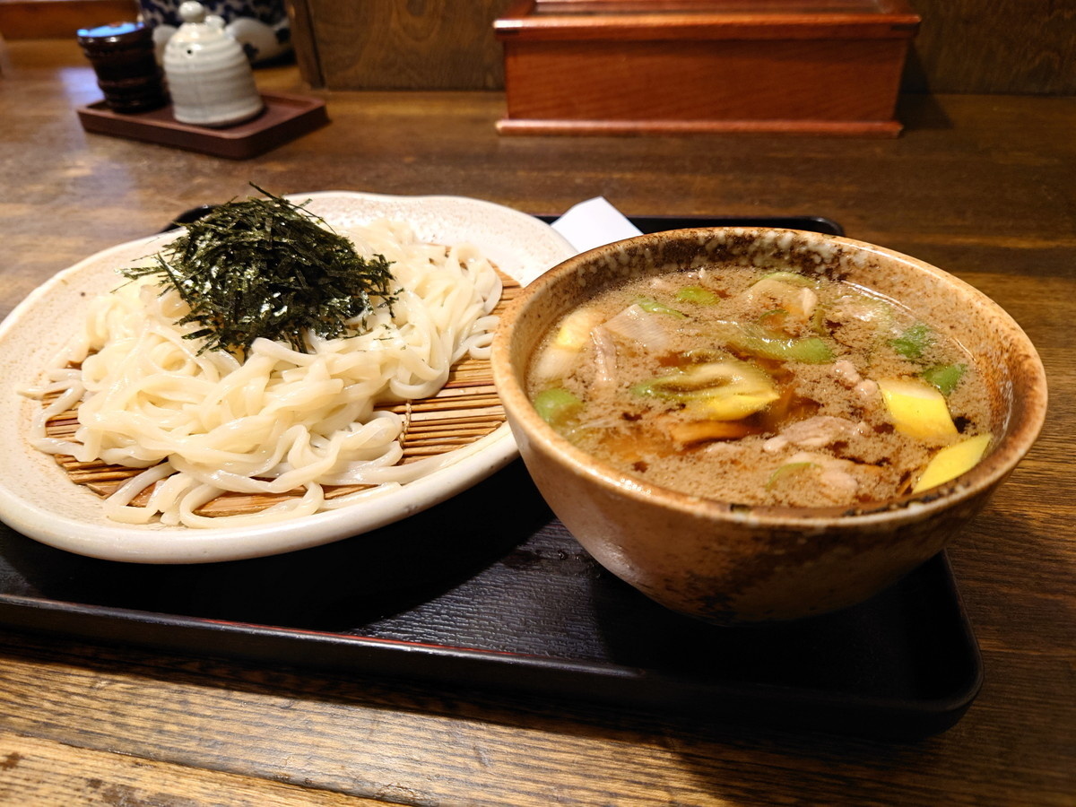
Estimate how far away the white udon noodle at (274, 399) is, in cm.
37.4
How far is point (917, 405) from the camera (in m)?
0.240
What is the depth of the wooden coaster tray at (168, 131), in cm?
70.0
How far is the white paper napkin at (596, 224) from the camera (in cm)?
47.1
